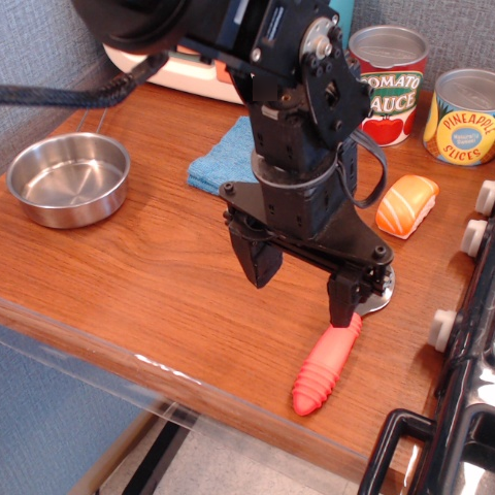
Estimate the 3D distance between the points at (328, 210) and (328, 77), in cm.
8.7
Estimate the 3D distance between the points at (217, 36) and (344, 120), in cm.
8.6
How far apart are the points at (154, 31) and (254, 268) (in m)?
0.206
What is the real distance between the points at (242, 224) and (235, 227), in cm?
0.4
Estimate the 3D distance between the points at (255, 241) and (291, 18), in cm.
15.3
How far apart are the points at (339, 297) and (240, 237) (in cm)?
6.3
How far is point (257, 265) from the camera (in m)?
0.361
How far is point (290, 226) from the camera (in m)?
0.311
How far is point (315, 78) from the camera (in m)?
0.230
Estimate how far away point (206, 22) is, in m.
0.189
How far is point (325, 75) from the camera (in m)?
0.235
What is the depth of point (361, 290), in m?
0.321
